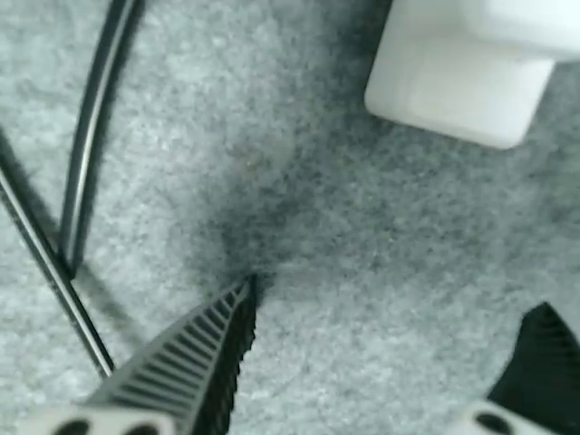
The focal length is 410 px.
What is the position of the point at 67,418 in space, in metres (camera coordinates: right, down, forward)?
(-0.038, 0.034, 0.070)

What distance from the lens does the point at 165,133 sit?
94 millimetres

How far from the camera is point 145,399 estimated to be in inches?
3.12

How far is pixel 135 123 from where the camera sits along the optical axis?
0.092 meters

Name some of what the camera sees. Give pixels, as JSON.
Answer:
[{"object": "outlet socket", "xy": [463, 72]}]

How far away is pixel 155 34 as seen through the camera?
85 millimetres

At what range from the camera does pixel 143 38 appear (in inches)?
3.34

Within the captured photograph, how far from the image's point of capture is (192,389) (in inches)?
3.26

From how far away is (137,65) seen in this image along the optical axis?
87 mm

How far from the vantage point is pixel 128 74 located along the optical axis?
0.087 m
